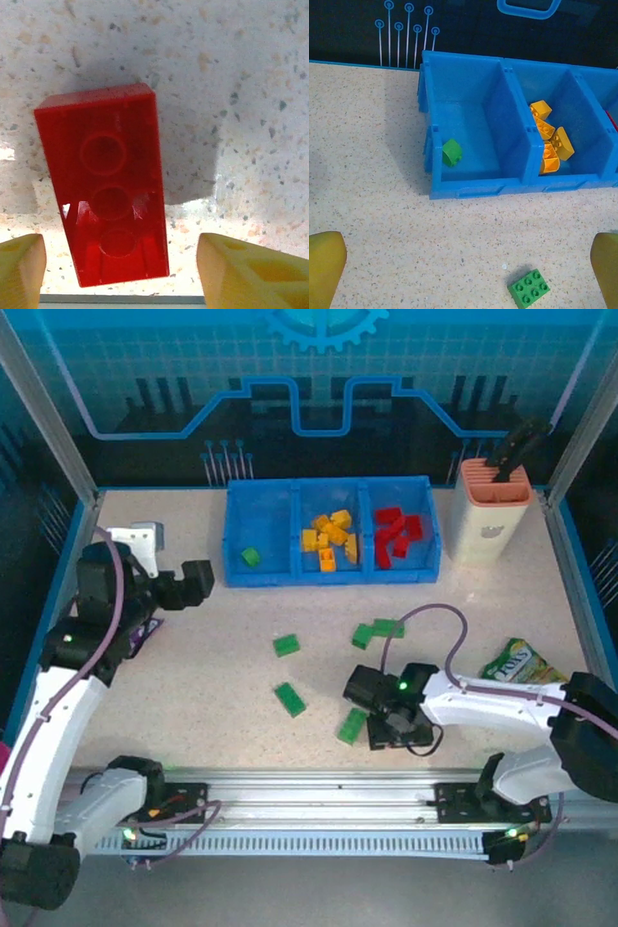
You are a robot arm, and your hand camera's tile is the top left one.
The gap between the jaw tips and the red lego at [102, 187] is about 1 in.
